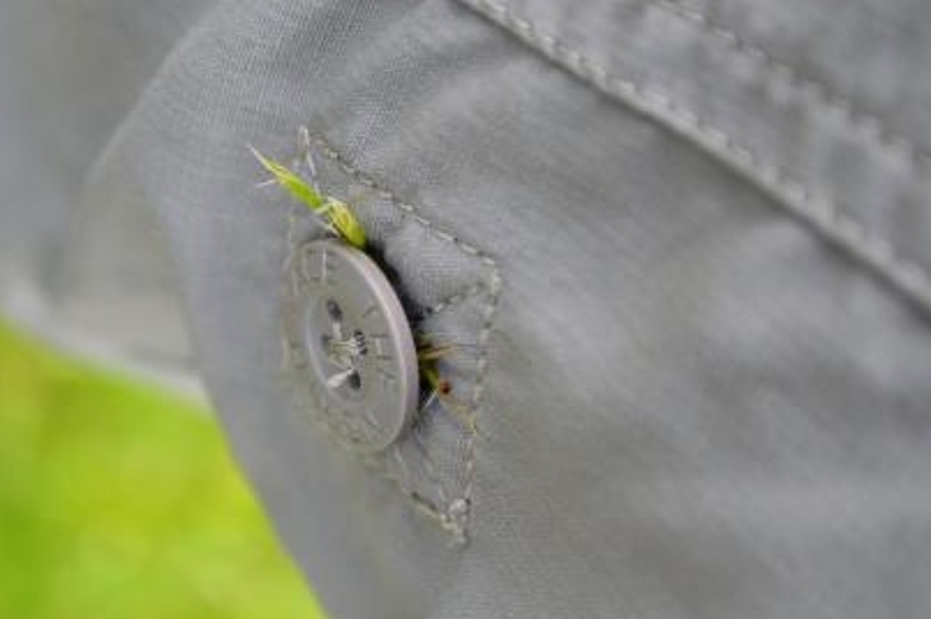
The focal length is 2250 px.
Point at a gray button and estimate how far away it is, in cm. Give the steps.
Position in the image: (352, 342)
Edge pixels: (317, 239), (386, 446)
Apparent span = √((386 - 317)² + (446 - 239)²) = 218 px
Physical span ≈ 1.7 cm
Distance from the camera = focal length × physical span / apparent span = 2250 × 1.7 / 218 = 17.5 cm
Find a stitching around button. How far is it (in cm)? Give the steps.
Position in the image: (486, 292)
Edge pixels: (319, 135), (467, 537)
Apparent span = √((467 - 319)² + (537 - 135)²) = 428 px
Physical span ≈ 3.3 cm
Distance from the camera = focal length × physical span / apparent span = 2250 × 3.3 / 428 = 17.3 cm
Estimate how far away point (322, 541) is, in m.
0.202
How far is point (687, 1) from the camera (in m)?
0.154
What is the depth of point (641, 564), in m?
0.160
